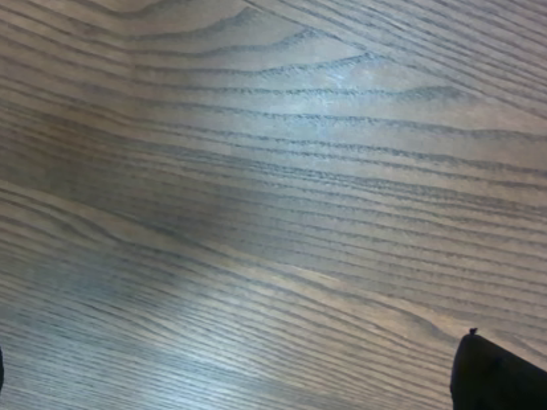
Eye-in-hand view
range to the spot at 521,13 (cm): 23.4
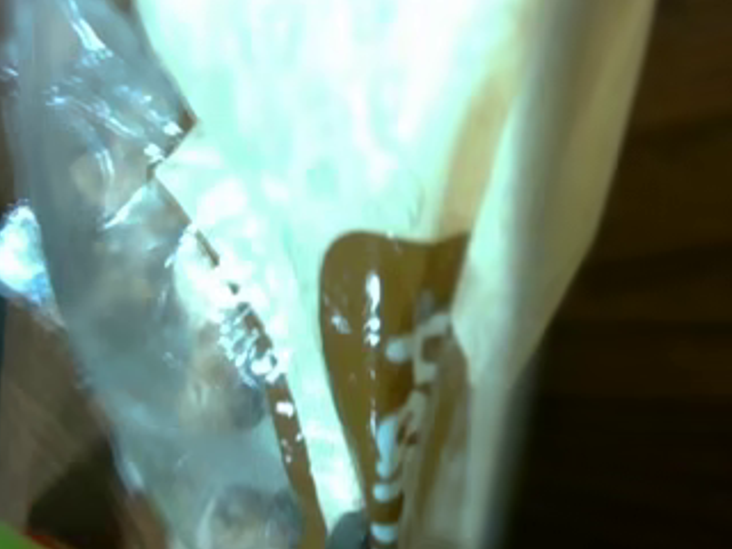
range to the spot at 696,225 (cm): 8.9
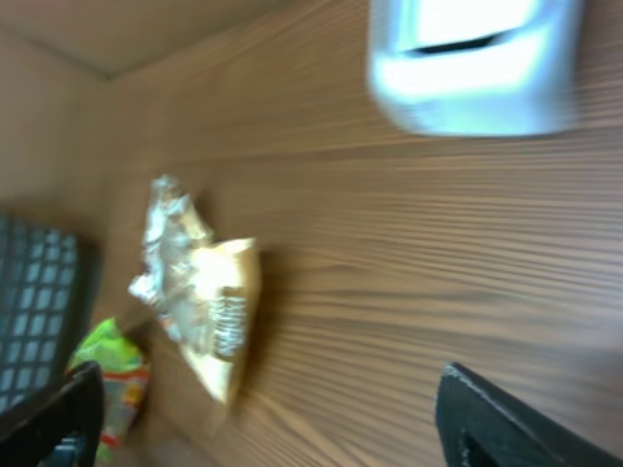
range to the spot at 197,209 (cm): 46.1
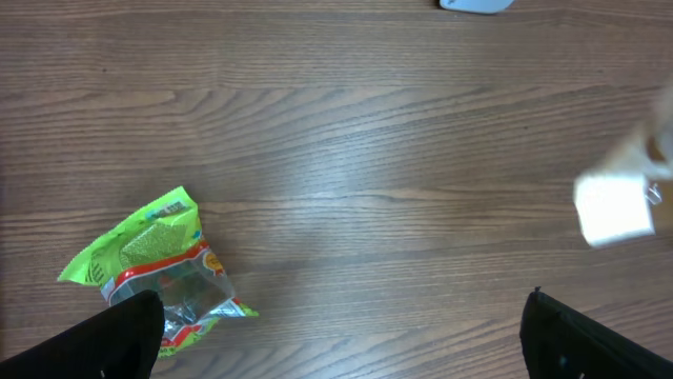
range to the spot at 87,192 (cm): 34.9
